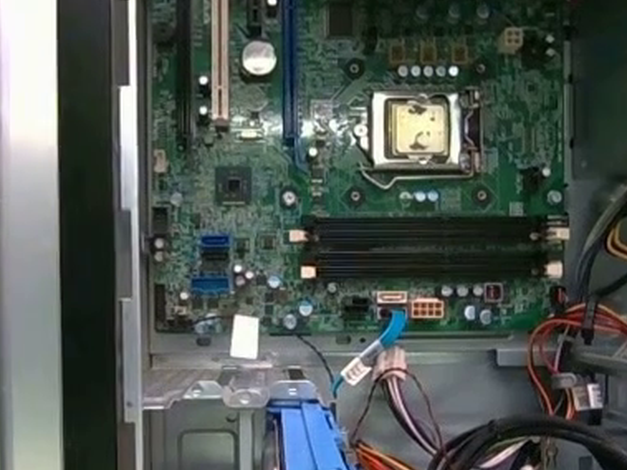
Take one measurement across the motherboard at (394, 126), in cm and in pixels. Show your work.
Real size ≈ 24.5 cm
Endpoints: (151, 126), (563, 126)
Size in pixels = 563 - 151 = 412 px
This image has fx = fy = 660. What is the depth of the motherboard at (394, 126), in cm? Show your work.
Depth = focal length × real size / size in pixels = 660 × 24.5 / 412 = 39.2 cm
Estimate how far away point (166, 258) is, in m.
0.387
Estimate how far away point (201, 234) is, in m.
0.387
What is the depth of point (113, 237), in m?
0.231
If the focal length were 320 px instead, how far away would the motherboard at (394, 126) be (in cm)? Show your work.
Depth = focal length × real size / size in pixels = 320 × 24.5 / 412 = 19.0 cm
